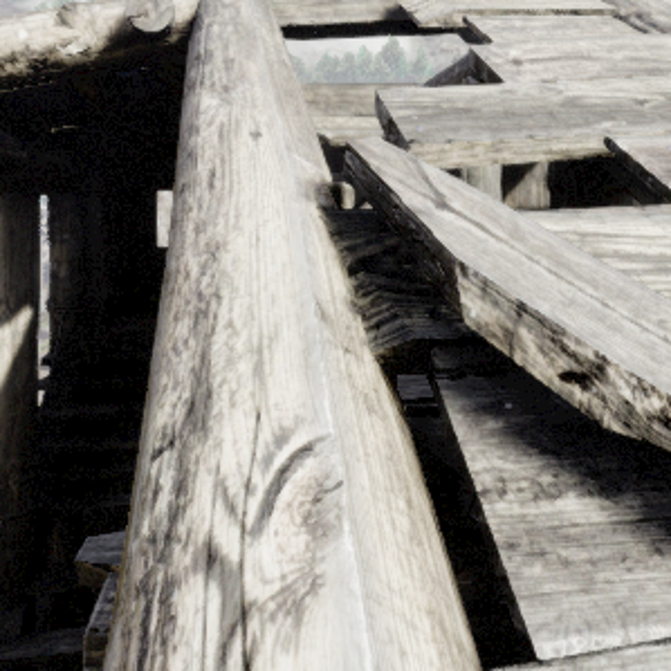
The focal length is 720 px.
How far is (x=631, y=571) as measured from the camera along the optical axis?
1.17 metres

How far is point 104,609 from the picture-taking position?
2.80 metres

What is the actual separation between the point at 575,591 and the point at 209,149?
1759 millimetres

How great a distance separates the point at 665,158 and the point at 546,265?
4.37 feet

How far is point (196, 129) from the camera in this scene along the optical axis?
8.57 ft

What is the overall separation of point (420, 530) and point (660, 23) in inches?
145

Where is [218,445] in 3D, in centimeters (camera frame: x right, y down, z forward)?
(-19, 17, 124)

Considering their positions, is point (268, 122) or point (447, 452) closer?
point (268, 122)

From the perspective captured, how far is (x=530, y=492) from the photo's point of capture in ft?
4.21

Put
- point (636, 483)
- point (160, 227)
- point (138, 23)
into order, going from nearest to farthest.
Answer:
point (636, 483)
point (138, 23)
point (160, 227)

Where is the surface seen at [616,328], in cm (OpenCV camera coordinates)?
(52, -2, 134)

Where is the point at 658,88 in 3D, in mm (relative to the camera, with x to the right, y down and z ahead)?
(1415, -1088, 3014)

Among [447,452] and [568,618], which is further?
[447,452]

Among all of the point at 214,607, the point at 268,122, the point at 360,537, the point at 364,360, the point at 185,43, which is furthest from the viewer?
the point at 185,43

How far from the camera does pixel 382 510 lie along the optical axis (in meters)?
1.17

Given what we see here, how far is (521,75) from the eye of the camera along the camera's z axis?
318 centimetres

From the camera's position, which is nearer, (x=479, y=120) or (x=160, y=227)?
(x=479, y=120)

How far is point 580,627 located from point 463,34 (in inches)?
153

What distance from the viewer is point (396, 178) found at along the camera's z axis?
5.76ft

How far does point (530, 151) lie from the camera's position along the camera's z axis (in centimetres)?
267

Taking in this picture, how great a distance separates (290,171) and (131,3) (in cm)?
286

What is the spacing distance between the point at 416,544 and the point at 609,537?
318 mm

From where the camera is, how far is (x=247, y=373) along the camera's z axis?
1.35 metres
